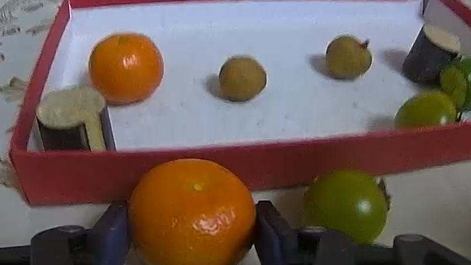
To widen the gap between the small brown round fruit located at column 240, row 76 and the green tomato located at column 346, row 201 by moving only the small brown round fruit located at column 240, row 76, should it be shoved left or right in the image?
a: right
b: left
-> b: left
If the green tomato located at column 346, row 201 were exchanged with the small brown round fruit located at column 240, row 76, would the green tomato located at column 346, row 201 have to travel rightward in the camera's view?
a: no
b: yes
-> a: no
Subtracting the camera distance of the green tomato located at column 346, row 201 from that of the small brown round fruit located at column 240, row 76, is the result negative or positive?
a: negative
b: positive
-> b: positive
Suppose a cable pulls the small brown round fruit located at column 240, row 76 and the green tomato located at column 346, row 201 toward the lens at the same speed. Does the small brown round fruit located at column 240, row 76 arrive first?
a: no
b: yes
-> a: no
